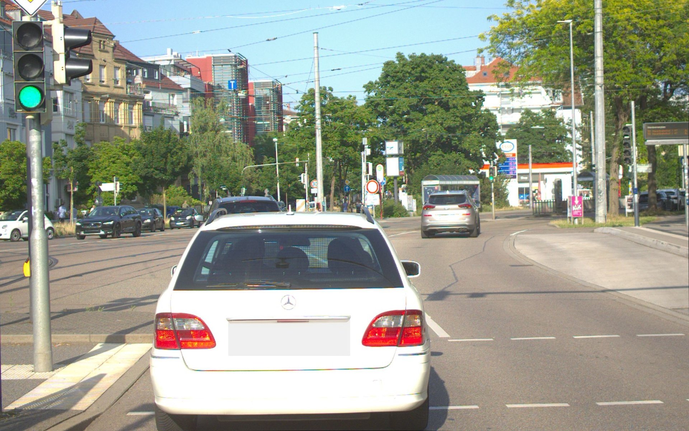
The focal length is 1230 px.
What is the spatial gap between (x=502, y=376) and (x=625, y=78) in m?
53.0

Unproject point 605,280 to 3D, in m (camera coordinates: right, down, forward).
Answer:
(4.54, 1.19, 21.18)

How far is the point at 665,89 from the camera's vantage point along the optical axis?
5979cm

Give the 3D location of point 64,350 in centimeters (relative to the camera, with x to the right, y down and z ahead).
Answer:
(-288, 144, 1275)

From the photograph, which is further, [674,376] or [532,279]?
[532,279]

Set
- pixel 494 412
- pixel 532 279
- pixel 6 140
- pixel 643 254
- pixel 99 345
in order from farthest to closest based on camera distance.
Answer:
pixel 6 140, pixel 643 254, pixel 532 279, pixel 99 345, pixel 494 412

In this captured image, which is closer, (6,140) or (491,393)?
(491,393)

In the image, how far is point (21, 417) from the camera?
869 cm

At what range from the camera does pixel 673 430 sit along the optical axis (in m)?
8.29

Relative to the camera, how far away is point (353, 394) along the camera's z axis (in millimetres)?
6835

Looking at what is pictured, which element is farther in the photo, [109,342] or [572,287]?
[572,287]

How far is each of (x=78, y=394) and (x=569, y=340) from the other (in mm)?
5655

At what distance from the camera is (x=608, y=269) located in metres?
23.7

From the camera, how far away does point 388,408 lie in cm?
688

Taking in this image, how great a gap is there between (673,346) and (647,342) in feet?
1.16

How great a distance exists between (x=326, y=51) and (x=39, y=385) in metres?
63.0

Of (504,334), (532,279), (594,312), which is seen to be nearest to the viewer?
(504,334)

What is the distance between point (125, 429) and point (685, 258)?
1874cm

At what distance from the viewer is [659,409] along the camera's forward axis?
8.98 metres

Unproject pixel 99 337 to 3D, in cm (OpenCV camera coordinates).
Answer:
(-259, 133, 1312)

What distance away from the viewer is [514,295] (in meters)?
19.1

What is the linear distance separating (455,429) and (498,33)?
53.0 metres

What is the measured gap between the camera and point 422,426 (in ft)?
23.6
